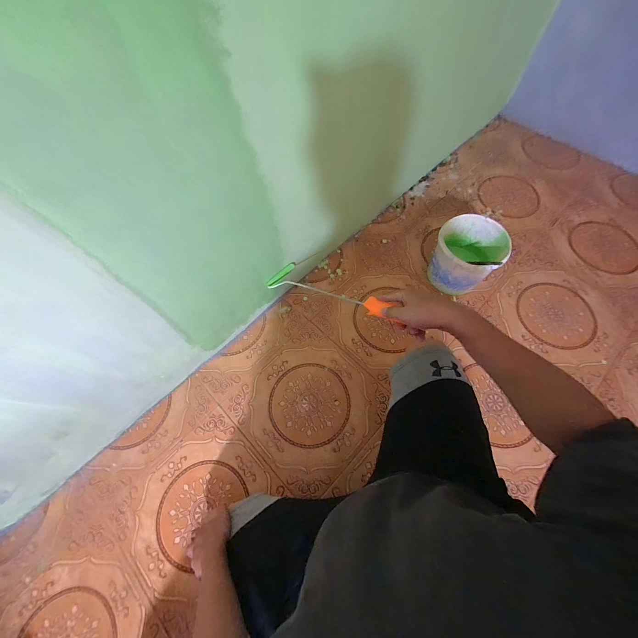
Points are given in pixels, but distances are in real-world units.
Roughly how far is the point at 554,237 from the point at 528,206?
165 millimetres

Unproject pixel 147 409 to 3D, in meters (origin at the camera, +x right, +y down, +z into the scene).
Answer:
(-0.529, 0.279, 0.851)

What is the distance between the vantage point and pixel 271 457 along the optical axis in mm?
799

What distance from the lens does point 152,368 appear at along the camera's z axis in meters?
0.740

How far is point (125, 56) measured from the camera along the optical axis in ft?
1.106

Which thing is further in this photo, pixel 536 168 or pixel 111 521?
pixel 536 168

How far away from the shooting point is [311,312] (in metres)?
0.993

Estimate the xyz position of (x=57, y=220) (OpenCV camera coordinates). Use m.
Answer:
(-0.373, -0.141, 0.395)

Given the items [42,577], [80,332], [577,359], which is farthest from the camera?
[577,359]

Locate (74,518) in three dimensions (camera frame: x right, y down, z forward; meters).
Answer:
(-0.661, 0.540, 0.747)

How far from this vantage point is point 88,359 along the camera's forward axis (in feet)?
1.913

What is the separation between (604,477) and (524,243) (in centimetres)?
101.1

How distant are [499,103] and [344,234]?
1203 mm

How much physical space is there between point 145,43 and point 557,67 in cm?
163.1

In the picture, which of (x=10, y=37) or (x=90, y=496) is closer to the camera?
(x=10, y=37)

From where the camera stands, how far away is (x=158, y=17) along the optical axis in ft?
1.101

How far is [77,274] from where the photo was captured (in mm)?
459

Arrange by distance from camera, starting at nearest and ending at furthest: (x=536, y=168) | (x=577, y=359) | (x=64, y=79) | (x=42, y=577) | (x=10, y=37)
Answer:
(x=10, y=37) < (x=64, y=79) < (x=42, y=577) < (x=577, y=359) < (x=536, y=168)

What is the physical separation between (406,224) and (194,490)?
118.9cm

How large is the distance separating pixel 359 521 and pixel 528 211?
130.9 centimetres

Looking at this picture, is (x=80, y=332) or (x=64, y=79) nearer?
(x=64, y=79)

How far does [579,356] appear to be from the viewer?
87.1 centimetres

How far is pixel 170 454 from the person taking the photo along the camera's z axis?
0.815 m
